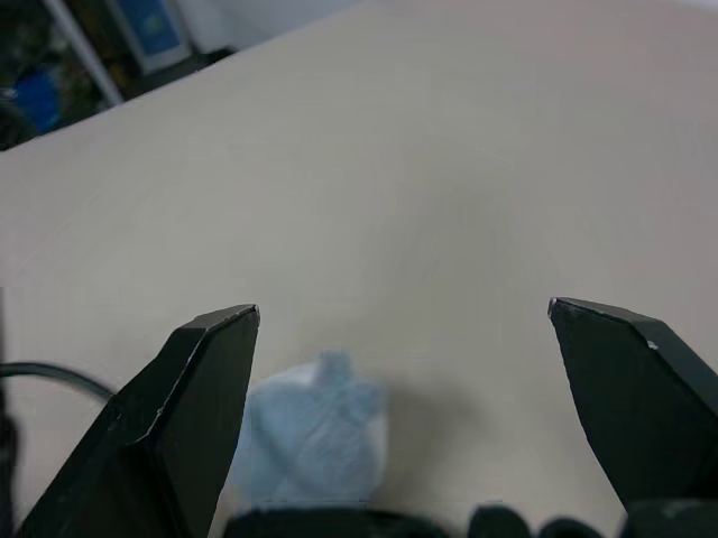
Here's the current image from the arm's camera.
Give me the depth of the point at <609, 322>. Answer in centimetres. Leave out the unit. 8.2
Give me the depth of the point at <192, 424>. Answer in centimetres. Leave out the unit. 6.7
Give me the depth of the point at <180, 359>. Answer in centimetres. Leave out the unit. 7.0
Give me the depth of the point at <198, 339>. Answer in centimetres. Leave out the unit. 7.5
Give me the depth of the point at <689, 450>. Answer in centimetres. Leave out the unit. 6.2
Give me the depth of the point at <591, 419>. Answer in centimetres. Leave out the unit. 8.6
